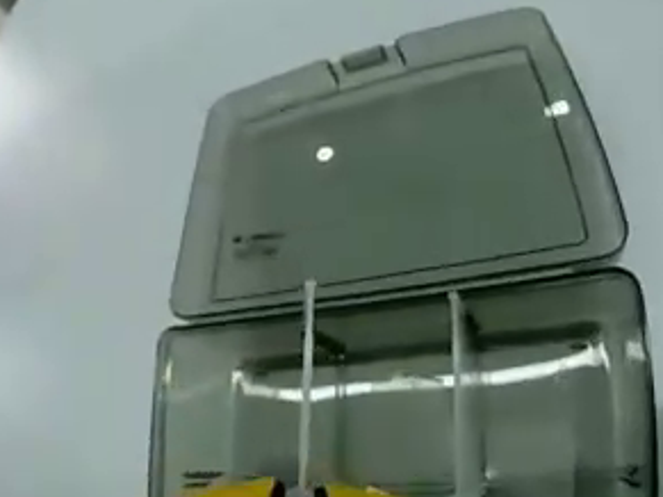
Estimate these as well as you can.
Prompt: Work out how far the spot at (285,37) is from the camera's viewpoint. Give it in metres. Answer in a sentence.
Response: Seen from the camera, the spot at (285,37) lies at a depth of 0.273 metres.

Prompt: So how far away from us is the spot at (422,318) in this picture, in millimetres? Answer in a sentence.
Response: The camera sees the spot at (422,318) at a depth of 151 millimetres.

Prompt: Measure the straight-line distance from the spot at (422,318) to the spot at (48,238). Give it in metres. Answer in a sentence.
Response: The straight-line distance between the spot at (422,318) and the spot at (48,238) is 0.286 metres.

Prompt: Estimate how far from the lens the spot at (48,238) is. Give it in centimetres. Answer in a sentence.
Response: Looking through the camera, the spot at (48,238) is about 31.0 centimetres away.

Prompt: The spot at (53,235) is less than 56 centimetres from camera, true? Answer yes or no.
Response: yes

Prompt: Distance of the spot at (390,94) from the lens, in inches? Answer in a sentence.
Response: Along the camera's viewing axis, the spot at (390,94) is 7.5 inches out.

